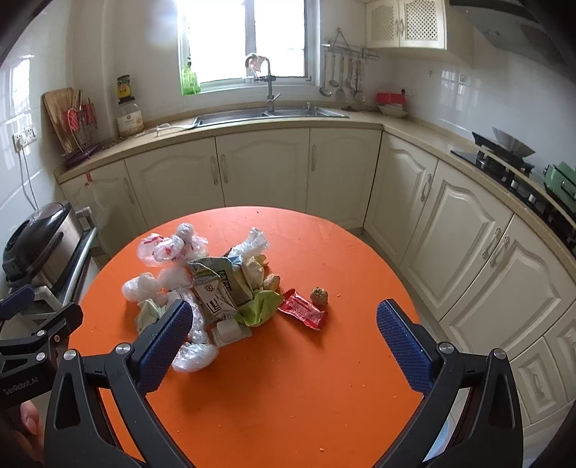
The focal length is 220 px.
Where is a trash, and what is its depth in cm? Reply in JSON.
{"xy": [252, 314], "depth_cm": 25.5}
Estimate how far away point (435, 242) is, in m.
0.854
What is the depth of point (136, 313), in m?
0.275
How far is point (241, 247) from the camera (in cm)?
29.0
